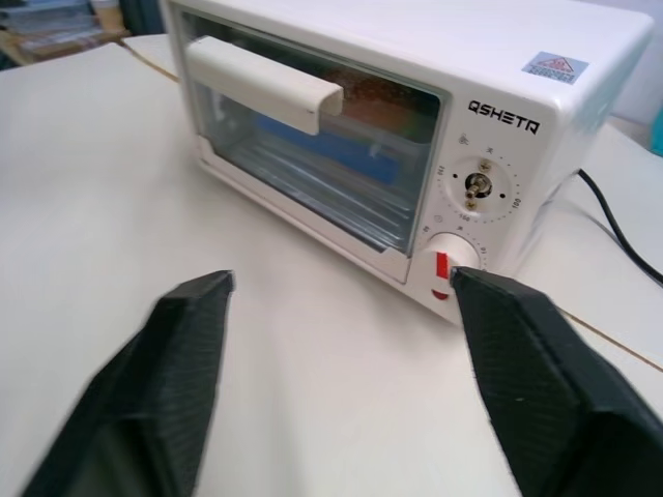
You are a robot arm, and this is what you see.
Say the depth of the white bar handle. (Use 'not visible' if it's out of view.)
=> Approx. 24.6 cm.
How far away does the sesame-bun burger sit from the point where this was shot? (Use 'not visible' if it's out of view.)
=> not visible
